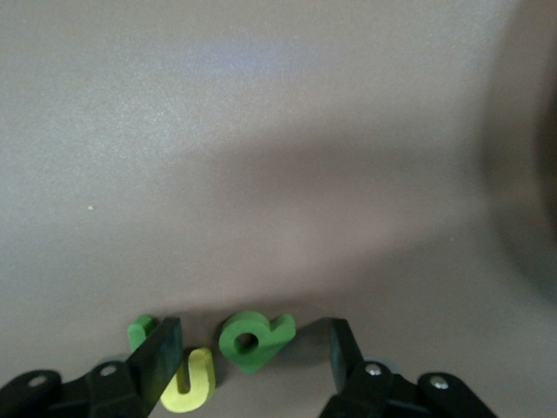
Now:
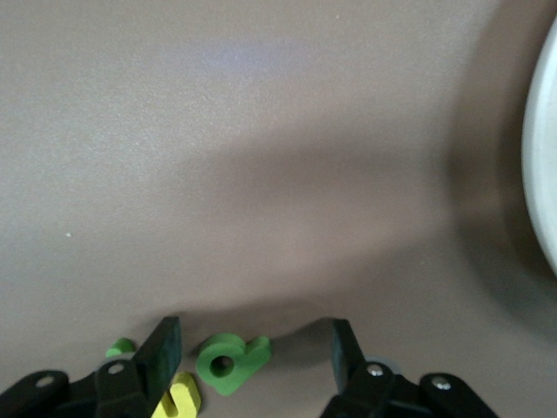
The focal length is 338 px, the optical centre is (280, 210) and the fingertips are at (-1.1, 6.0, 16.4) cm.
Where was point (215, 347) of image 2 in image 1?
[239, 324]
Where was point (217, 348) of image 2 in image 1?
[241, 325]
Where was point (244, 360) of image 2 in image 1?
[267, 338]
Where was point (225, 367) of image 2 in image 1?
[248, 345]
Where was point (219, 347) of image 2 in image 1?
[243, 323]
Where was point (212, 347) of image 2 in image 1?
[236, 323]
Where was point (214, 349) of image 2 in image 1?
[238, 326]
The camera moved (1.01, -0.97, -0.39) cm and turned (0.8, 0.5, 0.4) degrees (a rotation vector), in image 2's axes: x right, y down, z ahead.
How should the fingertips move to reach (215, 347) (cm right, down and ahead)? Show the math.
Same point in image 1: (239, 324)
Lens distortion: small
Corrected for the turn = (239, 324) rotated by (-0.8, -0.5, -0.4) degrees = (237, 330)
Shift in x = 237 - 215 = 22 px
Pixels from centre = 237 - 280 = -43 px
Depth = (focal length × move right - pixels from centre × move ahead) / shift = (338 × 1.01 - (-43) × (-0.39)) / 22 = (341.38 - 16.77) / 22 = 324.61 / 22 = 14.8 cm
Right of the camera = (x - centre x) × depth / focal length = (215 - 280) × 14.8 / 338 = -2.8 cm
Down from the camera = (y - centre y) × depth / focal length = (347 - 210) × 14.8 / 338 = 6.0 cm
Offset = (right, down, depth) - fingertips = (-2.8, 6.0, 14.8) - (-1.1, 6.0, 16.4) = (-1.7, 0.0, -1.6) cm
If I closed now, would that point be between the fingertips? yes
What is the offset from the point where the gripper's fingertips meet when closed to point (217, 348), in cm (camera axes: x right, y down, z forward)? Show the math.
Same point in image 1: (241, 325)
Lens distortion: small
Corrected for the turn = (241, 325) rotated by (-0.8, -0.5, -0.4) degrees = (239, 331)
Shift in x = 239 - 217 = 22 px
Pixels from centre = 239 - 280 = -41 px
Depth = (focal length × move right - pixels from centre × move ahead) / shift = (338 × 1.01 - (-41) × (-0.39)) / 22 = (341.38 - 15.99) / 22 = 325.39 / 22 = 14.8 cm
Right of the camera = (x - centre x) × depth / focal length = (217 - 280) × 14.8 / 338 = -2.8 cm
Down from the camera = (y - centre y) × depth / focal length = (348 - 210) × 14.8 / 338 = 6.0 cm
Offset = (right, down, depth) - fingertips = (-2.8, 6.0, 14.8) - (-1.1, 6.0, 16.4) = (-1.7, 0.0, -1.6) cm
If I closed now, would that point be between the fingertips? yes
